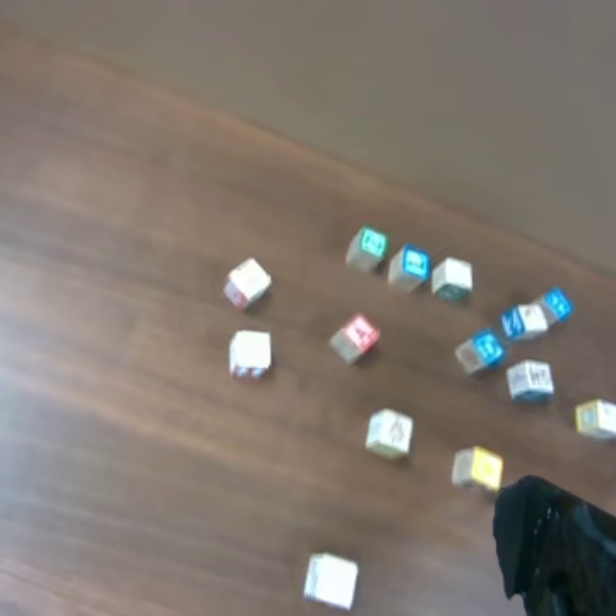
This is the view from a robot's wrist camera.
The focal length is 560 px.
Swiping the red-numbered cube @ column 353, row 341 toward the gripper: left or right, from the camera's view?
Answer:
Left.
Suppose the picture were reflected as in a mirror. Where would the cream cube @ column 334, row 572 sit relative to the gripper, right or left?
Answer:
Left.
